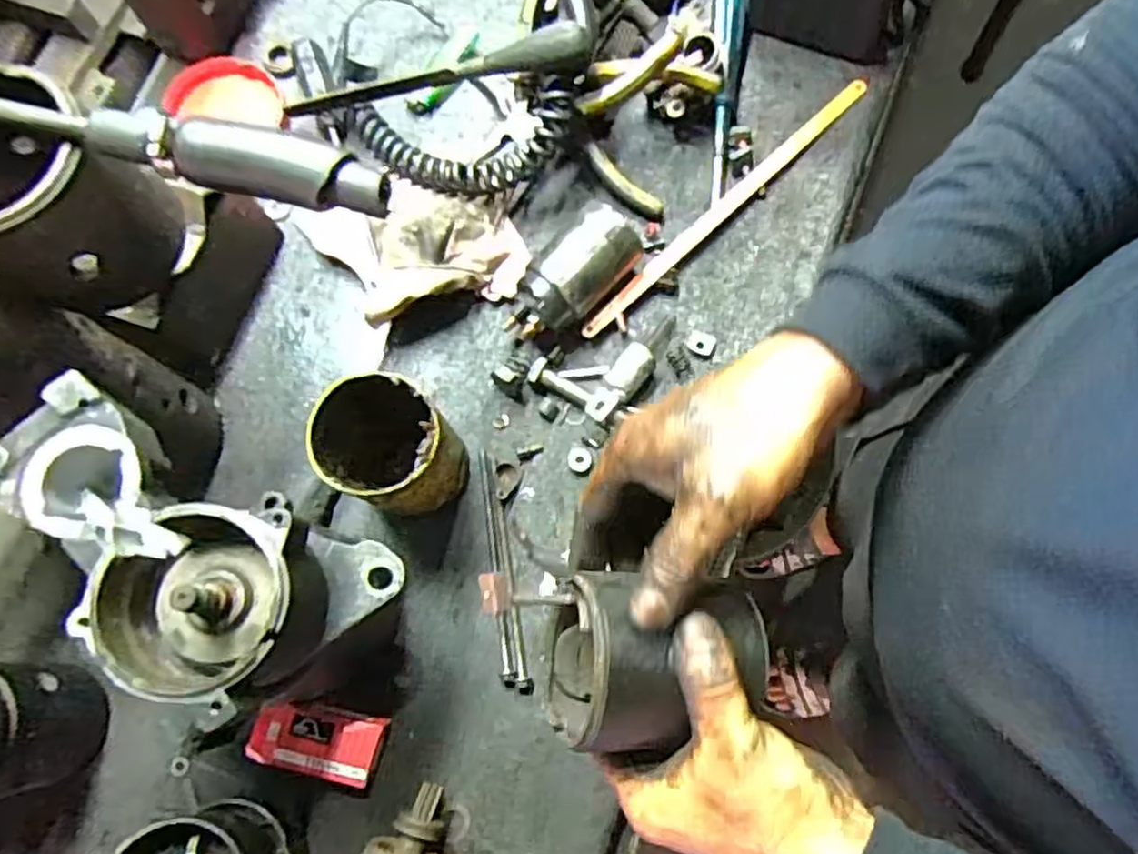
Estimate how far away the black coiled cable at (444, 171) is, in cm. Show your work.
Endpoints: (350, 127), (575, 93)
Real span ≈ 17.0 cm
Span in the image = √((575 − 350)² + (127 − 93)²) = 228 px
Focal length ≈ 730 px
Depth = focal length × real span ÷ span in the image = 730 × 17.0 ÷ 228 = 54.4 cm
